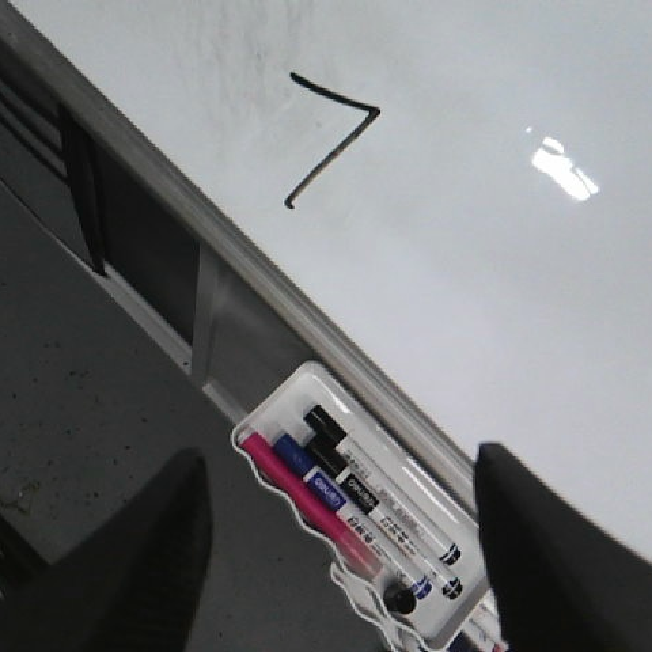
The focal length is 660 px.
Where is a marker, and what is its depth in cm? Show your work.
Position in the image: (296, 458)
Endpoints: (278, 440), (428, 592)
Size in pixels = sqrt((428 - 278)^2 + (592 - 440)^2) = 214 px
Physical size: about 14.1 cm
Distance = focal length * physical size / size in pixels = 660 * 14.1 / 214 = 43.5 cm
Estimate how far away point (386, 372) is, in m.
0.33
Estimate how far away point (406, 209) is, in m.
0.30
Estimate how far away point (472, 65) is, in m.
0.28
